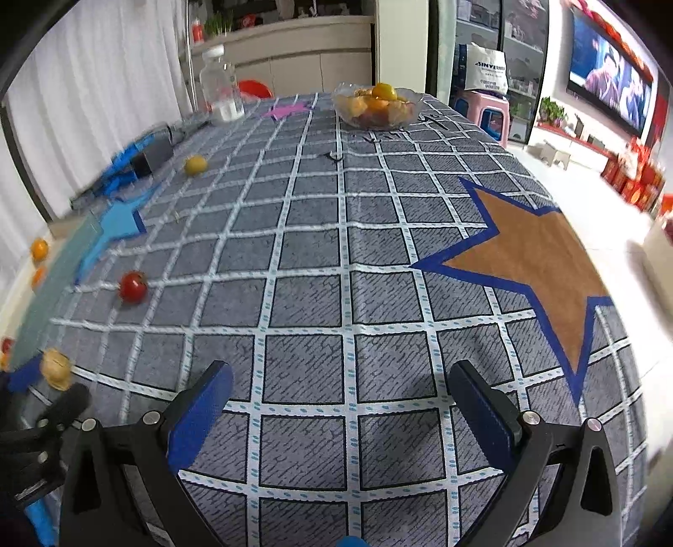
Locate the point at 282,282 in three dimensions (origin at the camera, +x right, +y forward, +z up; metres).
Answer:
(-0.032, 0.145, 0.002)

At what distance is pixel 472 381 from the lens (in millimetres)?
85

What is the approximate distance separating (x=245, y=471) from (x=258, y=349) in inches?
2.37

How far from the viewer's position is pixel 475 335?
119 mm

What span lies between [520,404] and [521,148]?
2.400m

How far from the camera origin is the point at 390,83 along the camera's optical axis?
105.5cm

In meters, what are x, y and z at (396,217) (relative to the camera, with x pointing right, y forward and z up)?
(0.041, 0.175, 0.049)

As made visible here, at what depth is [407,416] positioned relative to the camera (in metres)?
0.099

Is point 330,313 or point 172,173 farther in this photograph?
point 172,173

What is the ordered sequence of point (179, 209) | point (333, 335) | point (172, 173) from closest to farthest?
point (333, 335) < point (179, 209) < point (172, 173)

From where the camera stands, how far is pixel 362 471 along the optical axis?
8.6 centimetres

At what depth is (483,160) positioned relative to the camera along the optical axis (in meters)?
0.222

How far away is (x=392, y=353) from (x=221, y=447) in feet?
0.301

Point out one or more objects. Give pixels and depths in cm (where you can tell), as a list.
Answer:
- tomato (133, 287): 13.2 cm
- physalis (57, 368)

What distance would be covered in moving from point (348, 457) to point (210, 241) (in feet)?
0.540

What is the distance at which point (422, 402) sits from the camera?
102 millimetres

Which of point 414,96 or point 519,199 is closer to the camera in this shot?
point 519,199

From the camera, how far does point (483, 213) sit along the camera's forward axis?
17.4 centimetres
